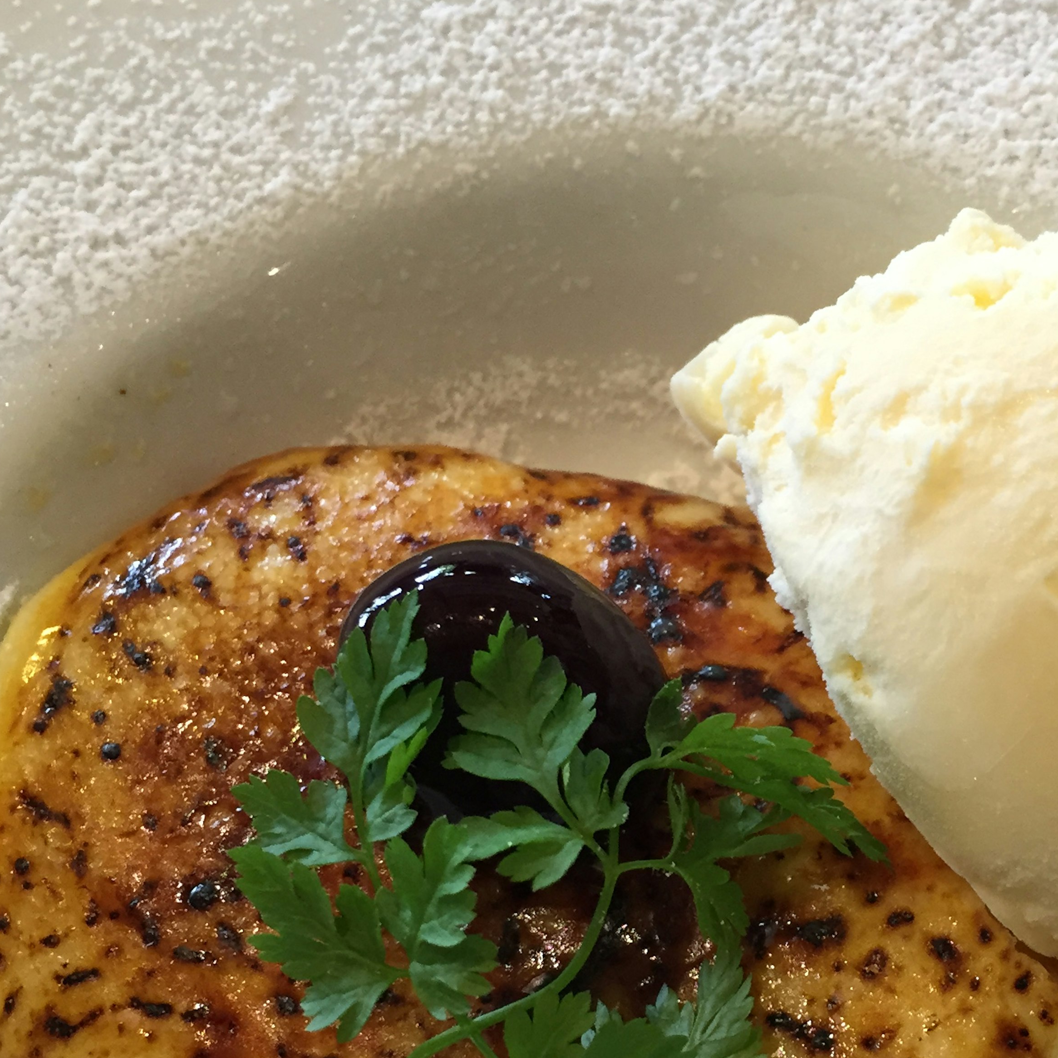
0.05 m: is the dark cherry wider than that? no
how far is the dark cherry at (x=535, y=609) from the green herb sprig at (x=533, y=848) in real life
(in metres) about 0.017 m
